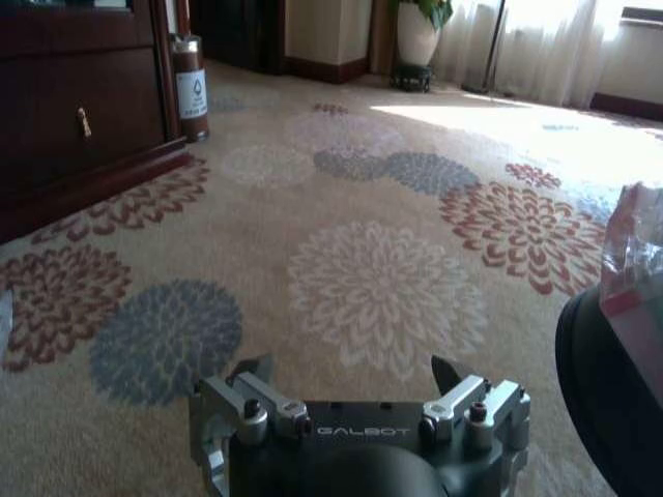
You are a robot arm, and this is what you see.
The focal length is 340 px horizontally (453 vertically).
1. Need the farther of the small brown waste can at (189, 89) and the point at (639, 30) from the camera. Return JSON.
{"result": "point at (639, 30)"}
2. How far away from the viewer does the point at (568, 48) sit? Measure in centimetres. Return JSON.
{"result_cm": 247.3}
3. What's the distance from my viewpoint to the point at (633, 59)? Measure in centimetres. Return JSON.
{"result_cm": 249.7}
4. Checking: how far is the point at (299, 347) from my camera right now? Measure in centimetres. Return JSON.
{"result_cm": 59.9}
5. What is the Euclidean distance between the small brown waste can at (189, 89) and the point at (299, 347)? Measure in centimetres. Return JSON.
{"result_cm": 95.1}
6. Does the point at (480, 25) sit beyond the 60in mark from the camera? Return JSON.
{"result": true}
